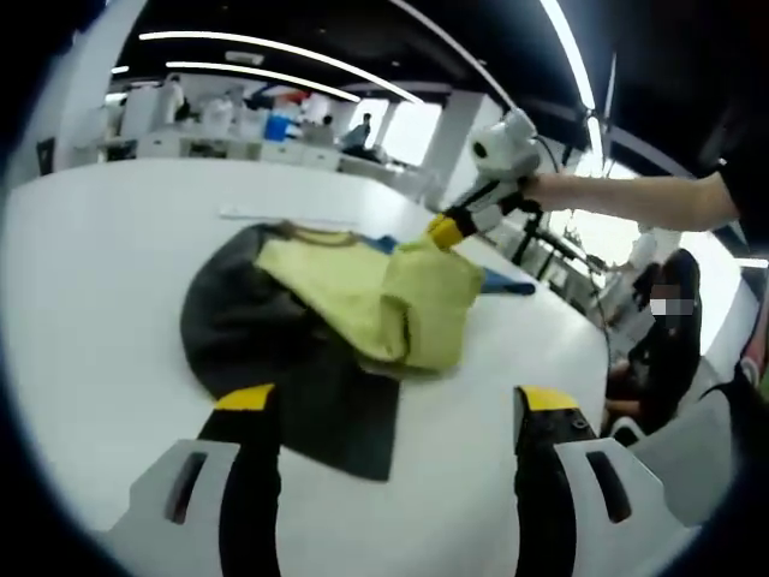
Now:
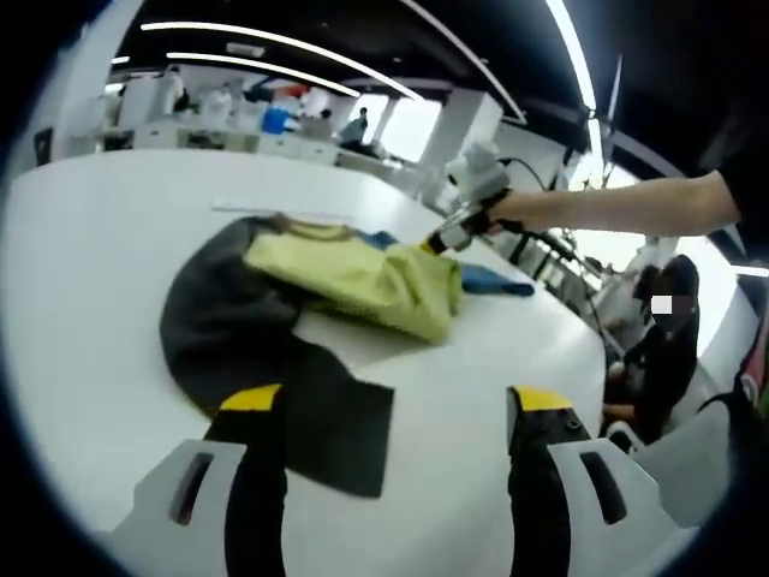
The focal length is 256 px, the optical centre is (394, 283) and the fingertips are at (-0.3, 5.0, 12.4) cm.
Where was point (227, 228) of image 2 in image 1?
[238, 236]
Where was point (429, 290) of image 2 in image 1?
[437, 287]
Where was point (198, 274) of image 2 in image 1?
[213, 279]
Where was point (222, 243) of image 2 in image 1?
[234, 250]
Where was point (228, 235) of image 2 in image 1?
[239, 241]
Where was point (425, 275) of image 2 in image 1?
[433, 273]
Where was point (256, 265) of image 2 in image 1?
[267, 269]
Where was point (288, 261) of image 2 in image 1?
[297, 266]
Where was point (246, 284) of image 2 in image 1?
[259, 287]
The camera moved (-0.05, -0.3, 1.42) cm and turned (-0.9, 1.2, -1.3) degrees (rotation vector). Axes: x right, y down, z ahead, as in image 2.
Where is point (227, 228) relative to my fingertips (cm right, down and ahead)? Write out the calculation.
Same point in image 1: (238, 236)
Lens distortion: too large to triangulate
Estimated depth: about 25.3 cm
Right of the camera: about -19.9 cm
Down from the camera: about -6.5 cm
From the fingertips = (right, down, depth) - fingertips = (-19.9, -6.5, 25.3) - (-0.3, 5.0, 12.4) = (-19.6, -11.5, 12.9) cm
Would the fingertips close on that exact spot? no
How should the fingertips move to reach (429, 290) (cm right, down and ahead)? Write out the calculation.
Same point in image 1: (437, 287)
Lens distortion: small
Without the rotation = (437, 287) rotated by (0.9, -1.2, 1.3) degrees = (431, 284)
Disparity in y = 284 - 290 = -6 px, too small to triangulate
Estimated depth: about 26.7 cm
Right of the camera = (x - centre x) * depth / focal length = (429 - 394) * 26.7 / 256 = 3.7 cm
Down from the camera = (y - centre y) * depth / focal length = (290 - 283) * 26.7 / 256 = 0.7 cm
From the fingertips = (right, down, depth) - fingertips = (3.7, 0.7, 26.7) - (-0.3, 5.0, 12.4) = (4.0, -4.3, 14.3) cm
Would the fingertips close on that exact spot? no
